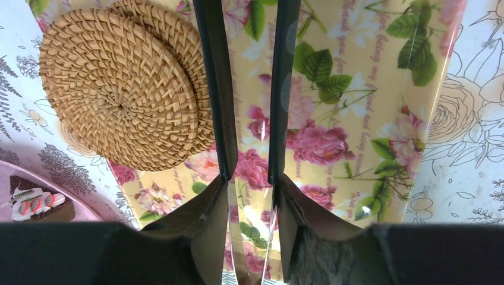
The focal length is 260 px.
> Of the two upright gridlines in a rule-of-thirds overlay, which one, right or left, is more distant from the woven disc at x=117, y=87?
Right
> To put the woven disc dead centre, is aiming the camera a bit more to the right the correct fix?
No
